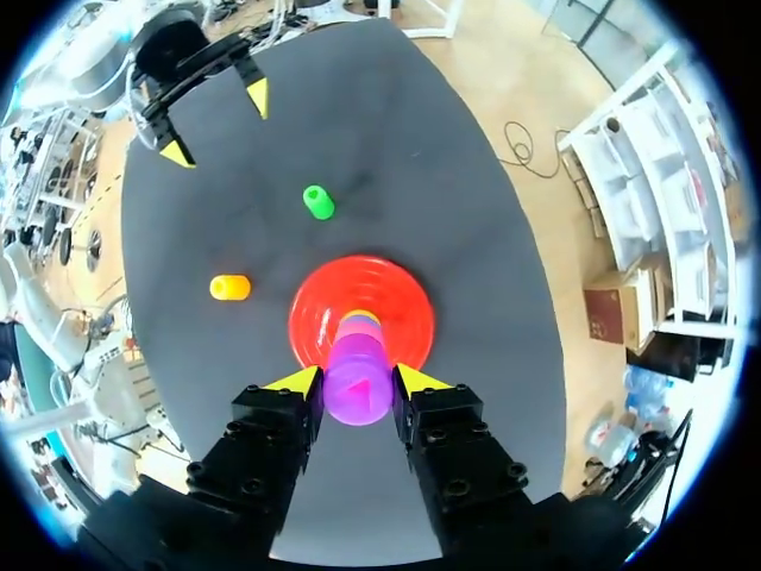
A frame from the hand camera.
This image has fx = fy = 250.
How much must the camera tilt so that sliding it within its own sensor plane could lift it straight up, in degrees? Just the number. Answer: 89
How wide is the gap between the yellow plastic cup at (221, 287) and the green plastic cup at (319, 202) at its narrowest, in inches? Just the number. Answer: 5
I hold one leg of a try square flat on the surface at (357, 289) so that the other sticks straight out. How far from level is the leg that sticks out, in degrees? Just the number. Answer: 87
